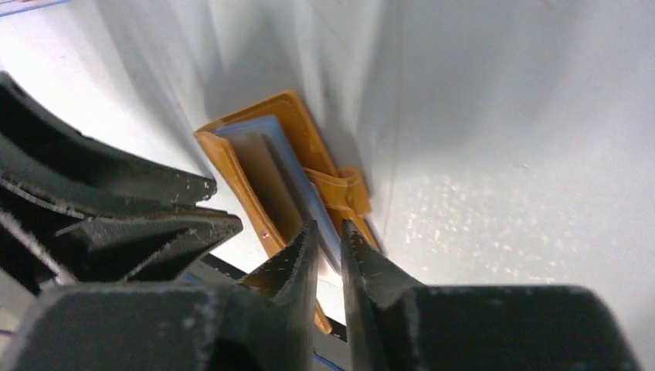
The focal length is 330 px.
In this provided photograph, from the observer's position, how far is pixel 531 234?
124mm

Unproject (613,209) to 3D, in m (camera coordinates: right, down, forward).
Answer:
(0.089, 0.007, 0.104)

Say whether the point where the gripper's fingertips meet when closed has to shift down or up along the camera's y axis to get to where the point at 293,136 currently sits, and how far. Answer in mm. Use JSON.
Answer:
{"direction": "up", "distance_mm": 40}

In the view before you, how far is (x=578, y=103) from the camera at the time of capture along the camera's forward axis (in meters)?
0.09

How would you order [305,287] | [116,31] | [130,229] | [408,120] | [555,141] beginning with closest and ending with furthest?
1. [305,287]
2. [555,141]
3. [408,120]
4. [130,229]
5. [116,31]

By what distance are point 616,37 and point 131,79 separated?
23.4 cm

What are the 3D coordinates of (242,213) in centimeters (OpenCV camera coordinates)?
(-6.1, 1.9, 23.2)

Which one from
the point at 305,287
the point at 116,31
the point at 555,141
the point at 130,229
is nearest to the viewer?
the point at 305,287

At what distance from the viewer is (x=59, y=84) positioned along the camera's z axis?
0.27 meters

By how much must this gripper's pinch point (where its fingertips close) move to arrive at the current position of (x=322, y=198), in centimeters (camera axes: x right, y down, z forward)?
(-0.3, -1.2, 0.6)

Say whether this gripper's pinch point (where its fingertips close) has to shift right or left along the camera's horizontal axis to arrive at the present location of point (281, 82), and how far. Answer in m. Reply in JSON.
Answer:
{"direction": "left", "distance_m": 0.021}

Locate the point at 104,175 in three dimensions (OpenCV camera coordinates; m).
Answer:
(-0.124, -0.006, 0.182)

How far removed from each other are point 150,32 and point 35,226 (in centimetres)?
10.8

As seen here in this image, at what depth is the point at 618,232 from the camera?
0.352 feet

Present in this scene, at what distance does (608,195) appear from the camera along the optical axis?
10.2 cm

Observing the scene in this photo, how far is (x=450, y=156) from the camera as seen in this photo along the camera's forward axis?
4.84 inches

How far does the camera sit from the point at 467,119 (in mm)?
111

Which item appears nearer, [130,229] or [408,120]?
[408,120]

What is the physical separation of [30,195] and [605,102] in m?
0.18

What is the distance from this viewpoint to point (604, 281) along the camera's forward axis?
0.12 m

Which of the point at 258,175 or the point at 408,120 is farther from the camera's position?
the point at 258,175

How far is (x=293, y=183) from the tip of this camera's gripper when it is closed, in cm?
2.4

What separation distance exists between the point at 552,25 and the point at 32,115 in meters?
0.21

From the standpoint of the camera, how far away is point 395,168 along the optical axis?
5.50 inches

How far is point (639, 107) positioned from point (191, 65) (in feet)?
0.58

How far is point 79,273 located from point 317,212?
104 millimetres
